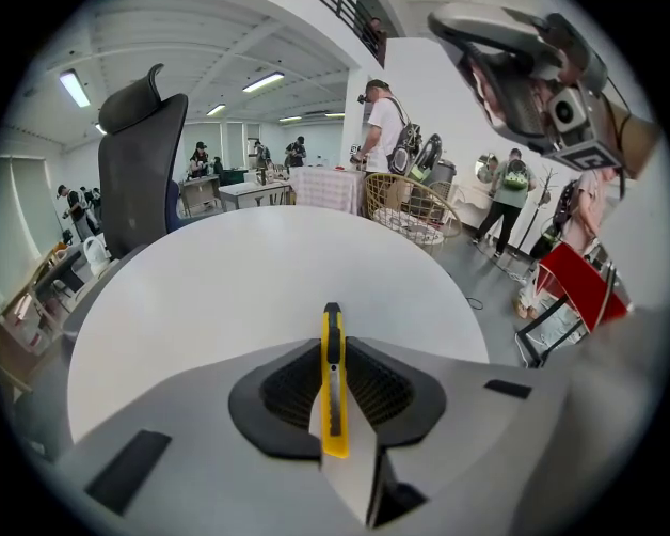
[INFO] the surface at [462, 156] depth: 200.3 cm
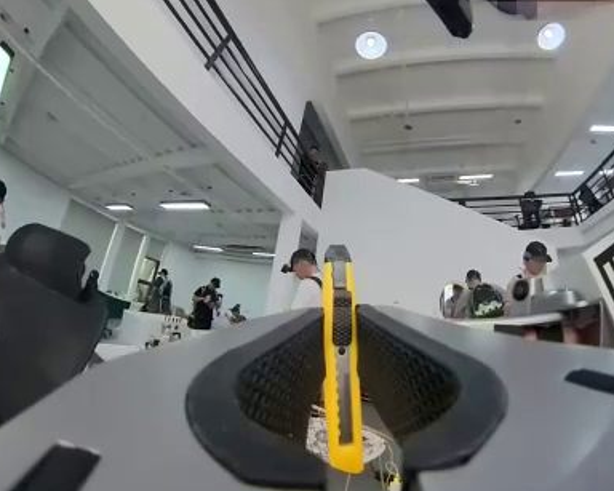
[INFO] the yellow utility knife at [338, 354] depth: 11.3 cm
